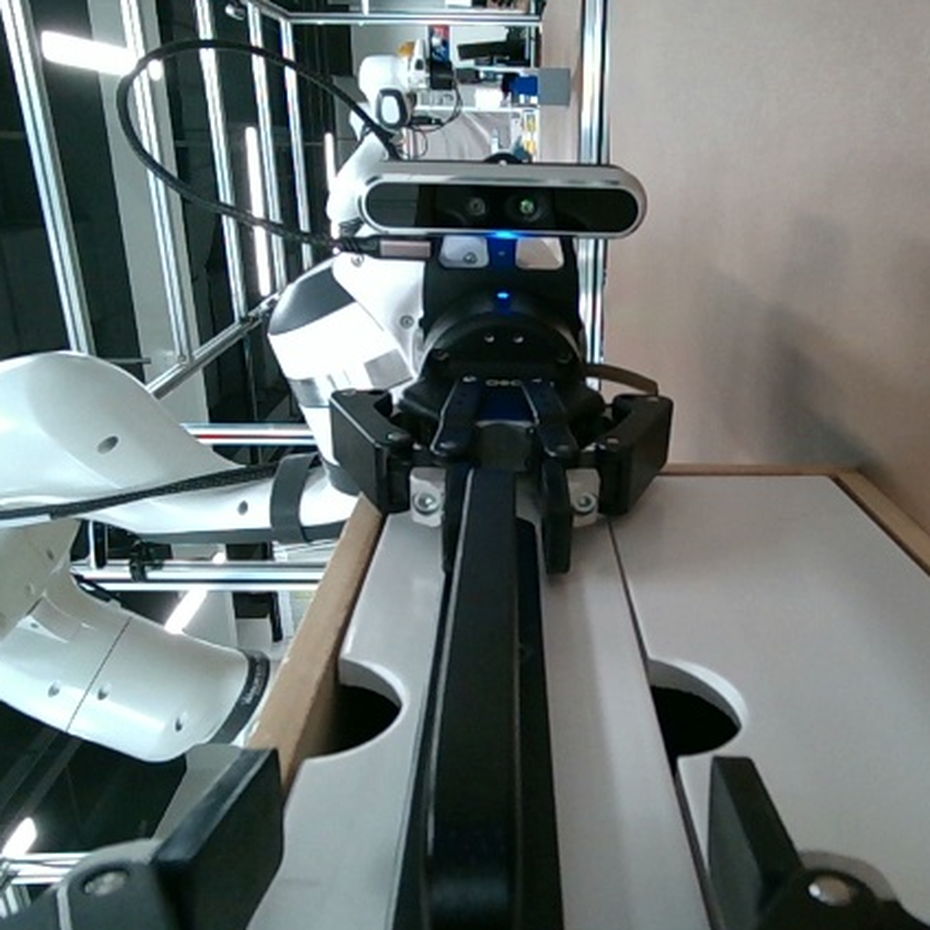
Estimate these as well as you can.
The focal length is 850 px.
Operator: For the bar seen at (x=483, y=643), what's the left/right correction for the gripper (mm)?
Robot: 3 millimetres left.
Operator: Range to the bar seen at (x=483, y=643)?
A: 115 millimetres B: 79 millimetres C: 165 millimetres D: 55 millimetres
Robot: C: 165 millimetres
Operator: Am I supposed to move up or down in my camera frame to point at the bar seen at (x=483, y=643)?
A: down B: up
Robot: B: up
